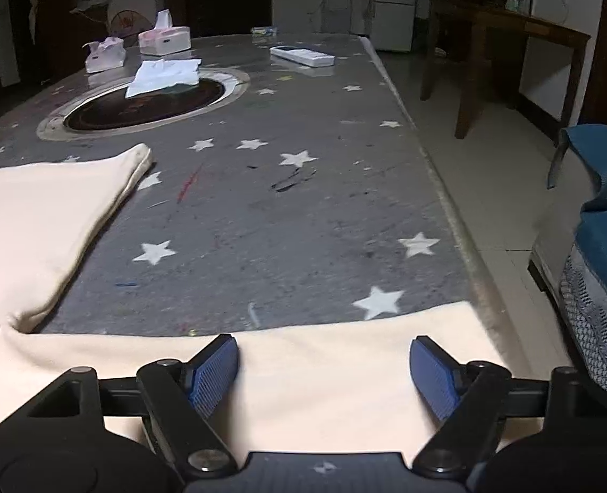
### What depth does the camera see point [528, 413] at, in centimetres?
approx. 8.3 centimetres

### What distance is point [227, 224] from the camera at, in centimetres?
approx. 24.8 centimetres

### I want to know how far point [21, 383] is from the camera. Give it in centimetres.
approx. 12.5 centimetres

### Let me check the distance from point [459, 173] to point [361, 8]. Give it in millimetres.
approx. 3362 millimetres

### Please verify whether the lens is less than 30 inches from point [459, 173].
no

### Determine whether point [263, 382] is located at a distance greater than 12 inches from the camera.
no

